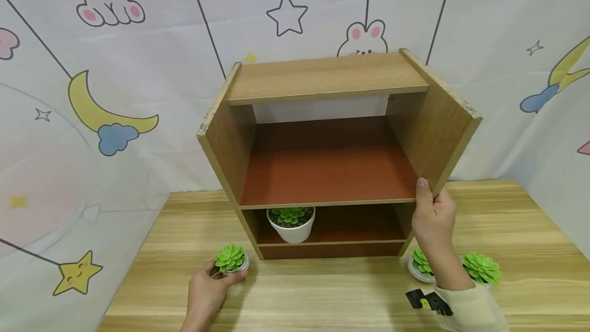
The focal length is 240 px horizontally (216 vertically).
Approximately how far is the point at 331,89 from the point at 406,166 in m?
0.208

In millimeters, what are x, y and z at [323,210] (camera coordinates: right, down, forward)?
(59, 103, 499)

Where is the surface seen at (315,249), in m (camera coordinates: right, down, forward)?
(0.044, 0.200, 0.524)

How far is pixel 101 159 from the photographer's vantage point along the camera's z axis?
1.715ft

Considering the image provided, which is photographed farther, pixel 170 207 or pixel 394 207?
pixel 170 207

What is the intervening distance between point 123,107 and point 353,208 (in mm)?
559

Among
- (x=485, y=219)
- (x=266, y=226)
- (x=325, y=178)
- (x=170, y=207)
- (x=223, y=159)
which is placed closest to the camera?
(x=223, y=159)

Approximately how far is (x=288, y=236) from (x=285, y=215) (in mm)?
94

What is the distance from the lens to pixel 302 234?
19.66 inches

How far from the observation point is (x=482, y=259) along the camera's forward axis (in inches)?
17.95

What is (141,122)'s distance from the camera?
56.3 centimetres

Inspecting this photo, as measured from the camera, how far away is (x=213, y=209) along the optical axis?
0.688m

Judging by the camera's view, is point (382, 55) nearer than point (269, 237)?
Yes

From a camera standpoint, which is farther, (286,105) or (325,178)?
(286,105)

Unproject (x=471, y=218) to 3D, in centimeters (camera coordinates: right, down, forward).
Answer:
(42.9, 14.1, 59.3)

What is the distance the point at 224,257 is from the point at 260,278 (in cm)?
10.3

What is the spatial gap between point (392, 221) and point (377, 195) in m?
0.173

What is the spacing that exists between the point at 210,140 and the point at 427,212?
32.5cm

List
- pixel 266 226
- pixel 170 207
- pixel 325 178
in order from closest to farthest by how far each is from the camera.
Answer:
pixel 325 178
pixel 266 226
pixel 170 207

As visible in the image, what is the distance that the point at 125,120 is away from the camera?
0.560m

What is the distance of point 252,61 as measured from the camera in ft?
1.532

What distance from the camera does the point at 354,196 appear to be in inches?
15.61

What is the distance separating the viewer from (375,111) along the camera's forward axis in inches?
21.43
